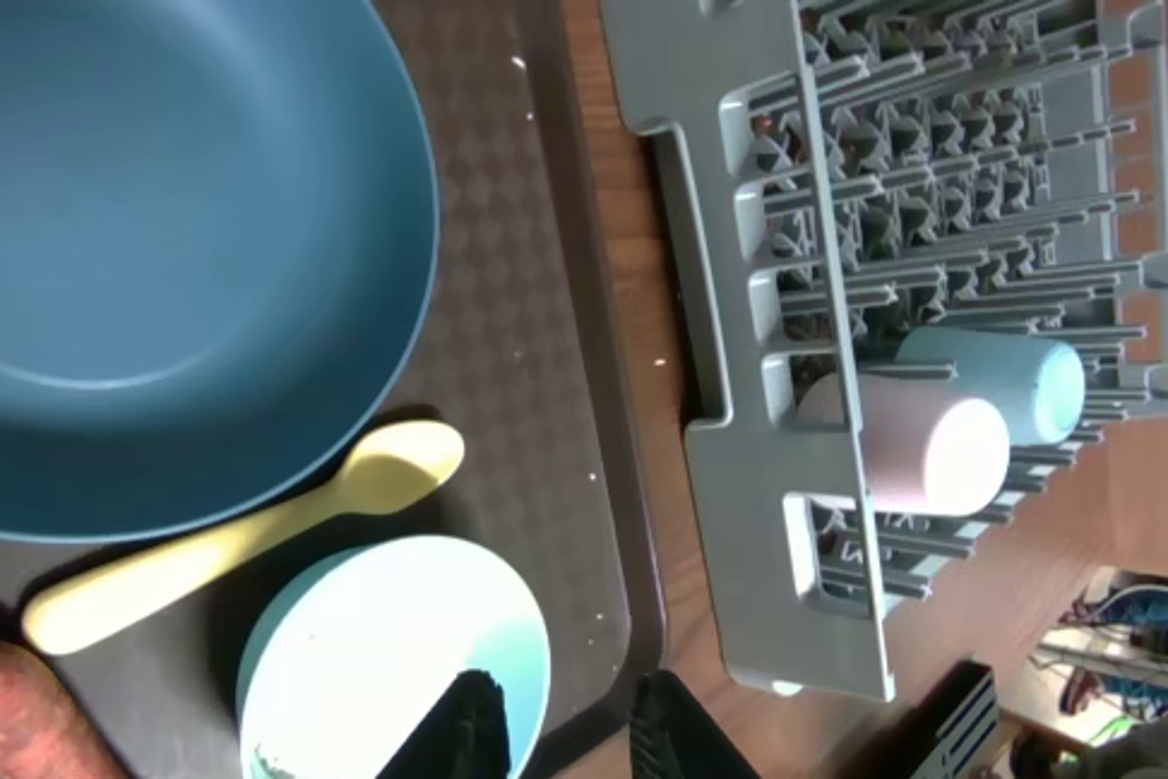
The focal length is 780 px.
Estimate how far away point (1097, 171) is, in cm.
63.9
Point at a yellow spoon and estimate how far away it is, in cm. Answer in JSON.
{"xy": [404, 455], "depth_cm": 30.8}
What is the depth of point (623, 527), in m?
0.391
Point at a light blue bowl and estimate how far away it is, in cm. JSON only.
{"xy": [412, 611], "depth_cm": 31.4}
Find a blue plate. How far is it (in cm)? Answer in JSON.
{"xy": [111, 215], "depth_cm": 25.0}
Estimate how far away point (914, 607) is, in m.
0.591
